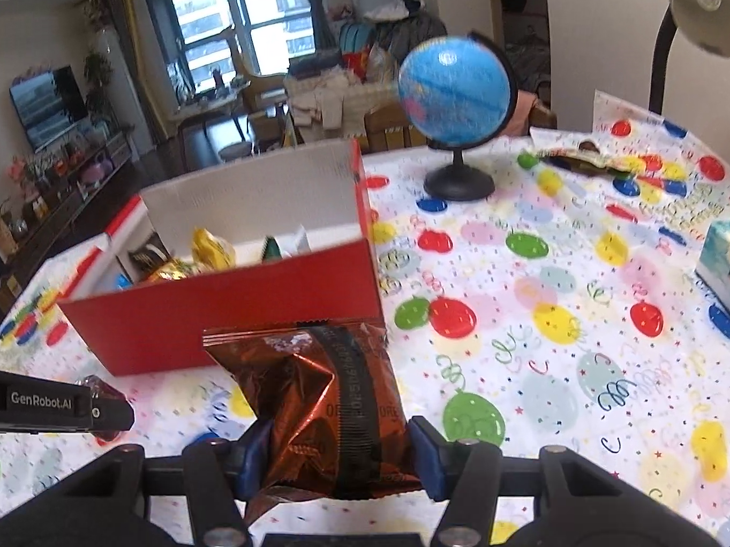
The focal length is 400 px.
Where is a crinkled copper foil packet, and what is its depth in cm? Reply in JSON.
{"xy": [318, 395], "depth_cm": 12.7}
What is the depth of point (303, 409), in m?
0.127
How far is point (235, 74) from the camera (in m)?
3.733
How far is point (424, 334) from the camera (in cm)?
32.9
